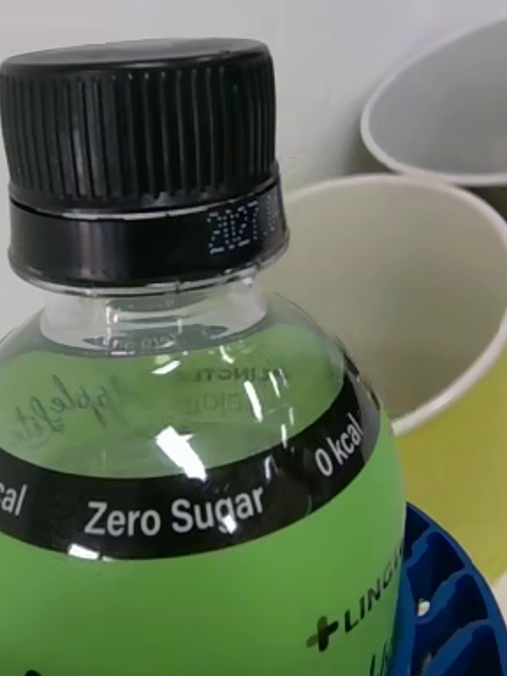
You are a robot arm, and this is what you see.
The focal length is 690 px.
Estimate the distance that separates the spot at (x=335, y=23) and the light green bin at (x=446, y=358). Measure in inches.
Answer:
9.3 inches
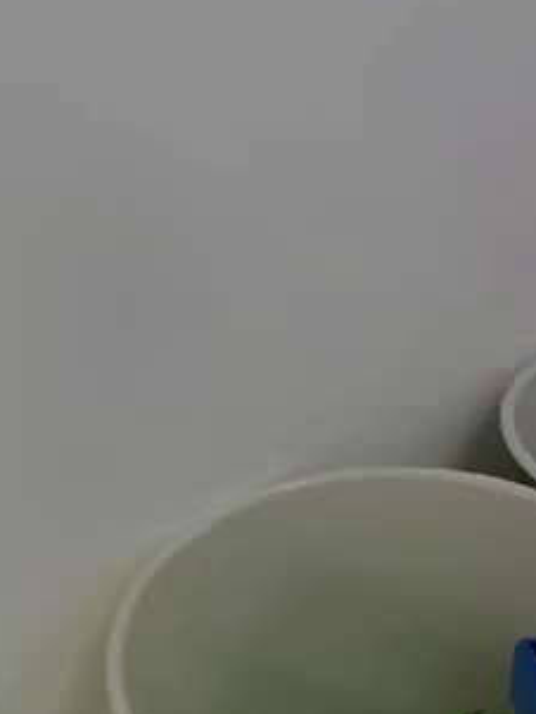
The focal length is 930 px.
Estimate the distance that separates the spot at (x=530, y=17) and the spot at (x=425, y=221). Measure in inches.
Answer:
3.9 inches
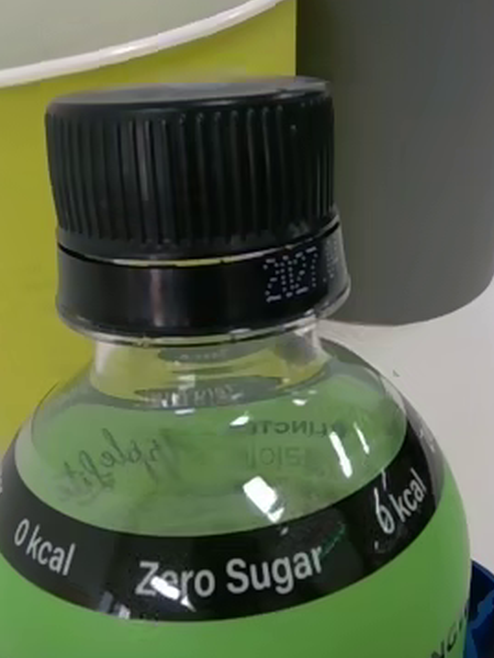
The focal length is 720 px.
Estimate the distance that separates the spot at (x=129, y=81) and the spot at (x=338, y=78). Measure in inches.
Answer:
6.9 inches
